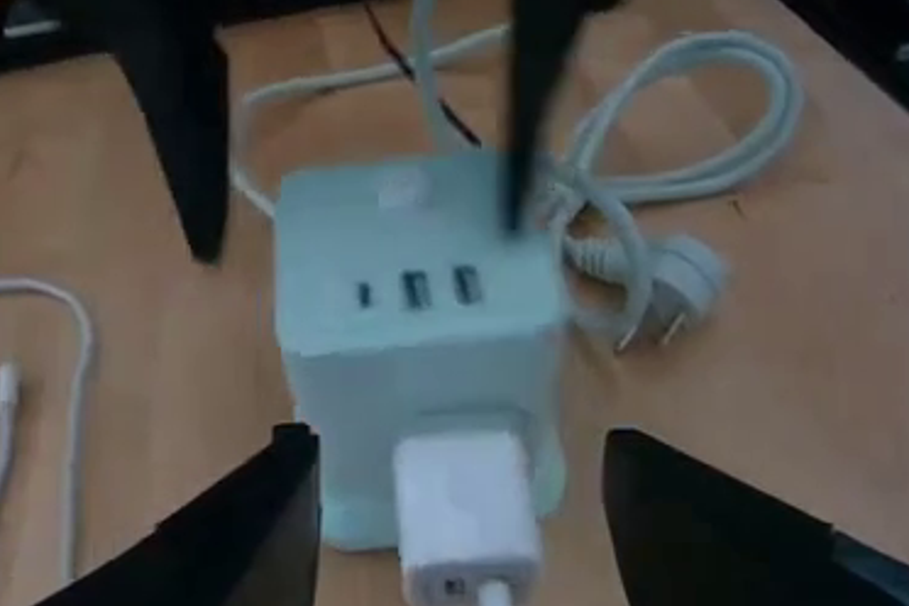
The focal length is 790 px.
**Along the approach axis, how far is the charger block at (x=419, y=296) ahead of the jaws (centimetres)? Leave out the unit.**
7.7

